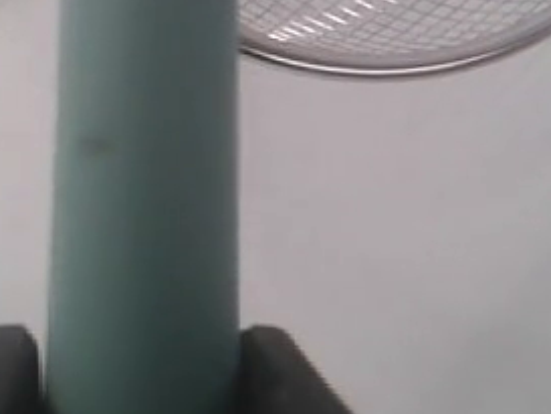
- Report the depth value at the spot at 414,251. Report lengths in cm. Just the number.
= 31.9
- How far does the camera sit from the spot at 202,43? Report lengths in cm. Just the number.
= 10.3
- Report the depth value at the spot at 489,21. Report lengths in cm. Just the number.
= 26.8
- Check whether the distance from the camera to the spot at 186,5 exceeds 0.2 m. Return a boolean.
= false
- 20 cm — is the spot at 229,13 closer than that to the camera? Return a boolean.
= true
